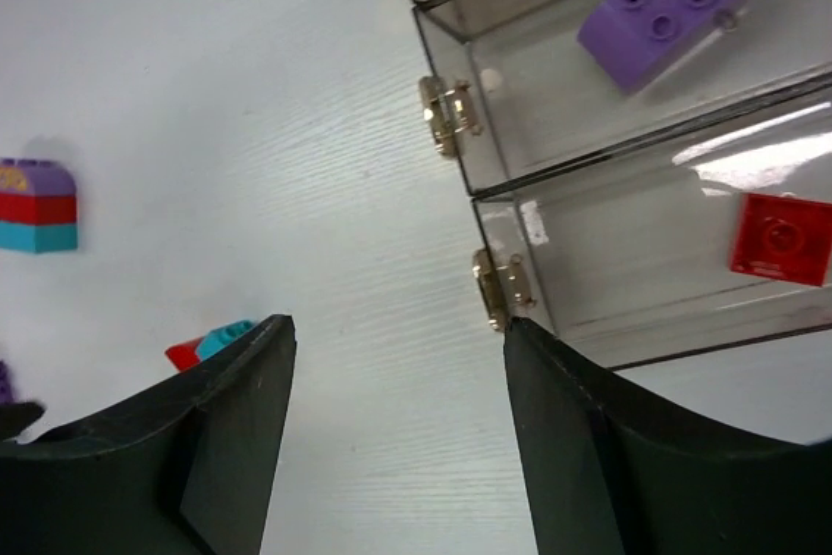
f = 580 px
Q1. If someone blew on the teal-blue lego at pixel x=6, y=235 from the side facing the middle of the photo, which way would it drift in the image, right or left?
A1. Left.

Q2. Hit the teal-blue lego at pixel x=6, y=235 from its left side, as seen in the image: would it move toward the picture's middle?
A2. Yes.

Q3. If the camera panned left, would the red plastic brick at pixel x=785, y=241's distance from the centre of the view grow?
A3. Yes.

